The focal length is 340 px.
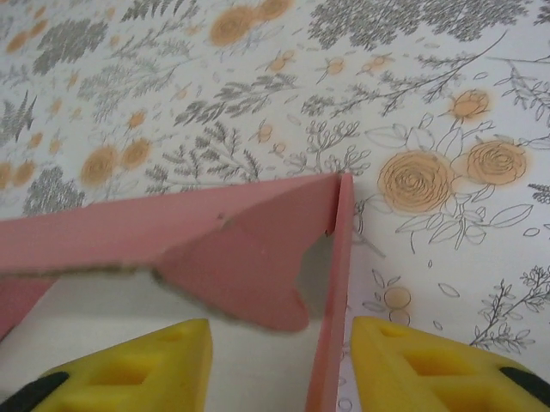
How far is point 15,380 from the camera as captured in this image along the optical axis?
0.766ft

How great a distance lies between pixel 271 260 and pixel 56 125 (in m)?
0.35

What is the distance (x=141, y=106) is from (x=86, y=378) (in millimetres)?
287

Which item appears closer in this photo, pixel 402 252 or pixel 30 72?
pixel 402 252

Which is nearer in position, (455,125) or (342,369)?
(342,369)

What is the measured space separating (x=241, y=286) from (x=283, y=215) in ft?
0.10

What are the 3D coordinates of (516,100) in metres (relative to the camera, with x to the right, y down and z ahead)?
(0.132, -0.058, 0.183)

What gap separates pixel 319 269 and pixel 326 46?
16.6 centimetres

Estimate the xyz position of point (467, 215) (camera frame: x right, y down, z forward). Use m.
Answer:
(0.098, 0.005, 0.171)

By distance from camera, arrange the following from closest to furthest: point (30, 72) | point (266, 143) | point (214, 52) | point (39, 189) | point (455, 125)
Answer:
1. point (455, 125)
2. point (266, 143)
3. point (214, 52)
4. point (39, 189)
5. point (30, 72)

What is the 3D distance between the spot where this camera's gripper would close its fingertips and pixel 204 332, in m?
0.02

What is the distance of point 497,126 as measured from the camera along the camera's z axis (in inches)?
7.16

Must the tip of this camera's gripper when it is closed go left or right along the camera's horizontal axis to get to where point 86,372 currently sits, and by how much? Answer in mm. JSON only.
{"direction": "left", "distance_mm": 38}

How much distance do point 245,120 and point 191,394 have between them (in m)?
0.21

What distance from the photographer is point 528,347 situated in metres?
0.14

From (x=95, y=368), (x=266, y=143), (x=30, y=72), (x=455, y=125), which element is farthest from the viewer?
(x=30, y=72)

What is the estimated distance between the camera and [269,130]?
0.787 ft

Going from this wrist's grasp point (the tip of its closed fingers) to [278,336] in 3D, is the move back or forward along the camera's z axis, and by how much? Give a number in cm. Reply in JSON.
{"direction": "forward", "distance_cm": 9.1}

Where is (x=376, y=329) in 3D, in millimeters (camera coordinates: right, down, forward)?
(24, 30, 81)

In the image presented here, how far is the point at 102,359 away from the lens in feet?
0.23

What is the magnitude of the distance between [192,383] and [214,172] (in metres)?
0.18

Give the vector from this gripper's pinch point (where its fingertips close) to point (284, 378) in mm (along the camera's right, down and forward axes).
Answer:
(2, 55, 82)

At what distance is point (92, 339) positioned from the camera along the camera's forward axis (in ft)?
0.72

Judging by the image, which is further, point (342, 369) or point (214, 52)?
point (214, 52)

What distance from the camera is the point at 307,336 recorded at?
0.18 meters

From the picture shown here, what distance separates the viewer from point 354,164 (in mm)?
205

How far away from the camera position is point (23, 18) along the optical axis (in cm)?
48.4
